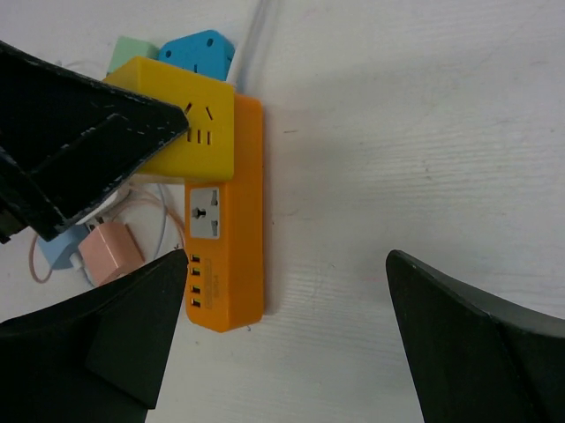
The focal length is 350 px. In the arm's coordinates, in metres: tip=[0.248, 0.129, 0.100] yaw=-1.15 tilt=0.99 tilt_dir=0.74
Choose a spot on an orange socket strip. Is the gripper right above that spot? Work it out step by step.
Orange socket strip: pixel (237, 256)
Spot straight below the gripper: (345, 248)
Offset right in the picture ≈ -0.060 m
Offset up in the picture ≈ -0.004 m
Picture right, in the arm's axes = (cos(yaw), sin(yaw)) = (cos(-1.15), sin(-1.15)) = (0.408, -0.913)
Picture up, in the arm's axes = (-sin(yaw), cos(yaw)) = (0.913, 0.408)
Move = offset right × picture right + offset up × picture up = -0.060 × (0.408, -0.913) + (-0.004) × (0.913, 0.408) = (-0.028, 0.053) m
New position = tip + move = (0.248, 0.129) + (-0.028, 0.053) = (0.220, 0.182) m
Length of the move = √((-0.028)² + 0.053²) = 0.060 m
Lined up (within 0.02 m)? 0.060 ≥ 0.02, so no
